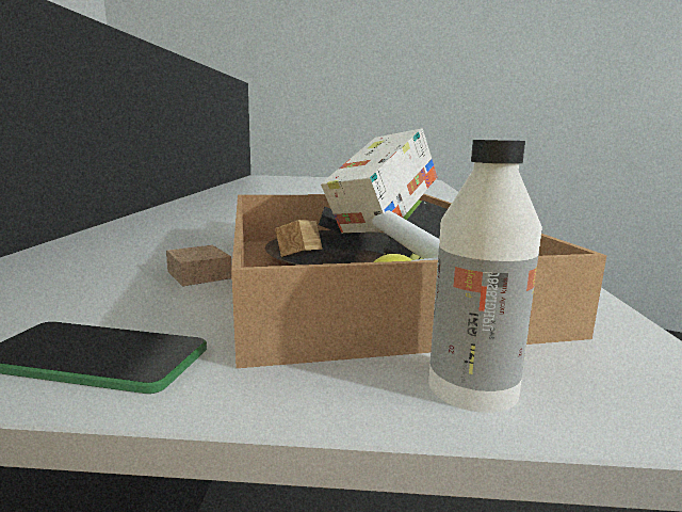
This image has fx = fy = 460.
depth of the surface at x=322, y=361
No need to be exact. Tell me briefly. Its depth is about 347 mm.
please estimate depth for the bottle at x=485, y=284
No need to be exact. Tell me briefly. Estimated at 266 mm.
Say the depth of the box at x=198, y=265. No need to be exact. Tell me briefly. Around 512 mm.
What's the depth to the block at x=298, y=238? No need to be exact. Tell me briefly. 551 mm from the camera.
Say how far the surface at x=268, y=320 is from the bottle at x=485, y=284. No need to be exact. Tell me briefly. approx 154 mm
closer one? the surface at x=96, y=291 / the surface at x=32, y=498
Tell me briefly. The surface at x=96, y=291, by the look of it.
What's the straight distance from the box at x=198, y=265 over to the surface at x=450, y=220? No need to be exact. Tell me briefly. It's about 327 mm.
